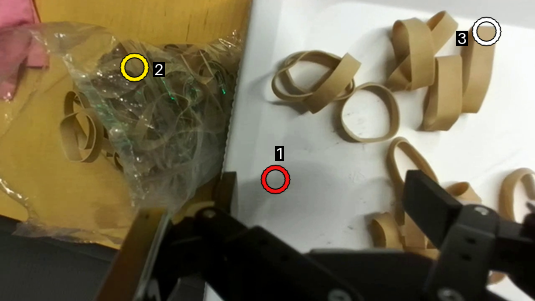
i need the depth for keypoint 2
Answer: 192mm
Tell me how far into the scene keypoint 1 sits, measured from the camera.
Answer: 245mm
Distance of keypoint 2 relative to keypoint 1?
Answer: 128mm
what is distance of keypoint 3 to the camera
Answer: 194mm
